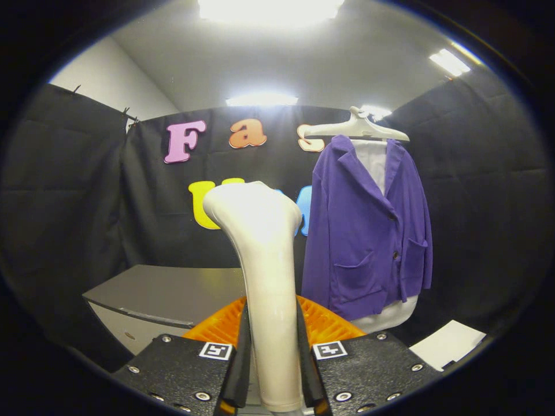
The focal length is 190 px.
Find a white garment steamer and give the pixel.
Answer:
(262,271)

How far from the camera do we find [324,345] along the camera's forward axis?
0.191 ft

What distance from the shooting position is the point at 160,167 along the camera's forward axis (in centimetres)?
71.4

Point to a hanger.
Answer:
(356, 128)

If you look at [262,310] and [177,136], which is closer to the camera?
[262,310]

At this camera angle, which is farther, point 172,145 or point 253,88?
point 253,88

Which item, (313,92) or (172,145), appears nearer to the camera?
(172,145)

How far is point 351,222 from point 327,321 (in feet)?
0.653

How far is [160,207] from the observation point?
28.27 inches

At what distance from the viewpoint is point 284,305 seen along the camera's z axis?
0.343ft

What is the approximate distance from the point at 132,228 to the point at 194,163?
0.476 meters

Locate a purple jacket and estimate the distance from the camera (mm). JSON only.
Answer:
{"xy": [368, 231], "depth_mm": 263}

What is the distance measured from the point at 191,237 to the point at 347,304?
0.677 meters

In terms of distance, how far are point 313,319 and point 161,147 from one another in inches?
36.62

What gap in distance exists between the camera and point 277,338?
0.270 ft

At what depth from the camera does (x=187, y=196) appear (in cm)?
72.5

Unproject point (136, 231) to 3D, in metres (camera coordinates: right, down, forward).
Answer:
(-0.667, 0.123, 0.714)

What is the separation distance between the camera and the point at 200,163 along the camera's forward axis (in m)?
0.721

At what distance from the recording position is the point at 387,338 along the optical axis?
2.14 inches

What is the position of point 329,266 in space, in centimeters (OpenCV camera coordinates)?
(7.6, 9.5, 25.4)
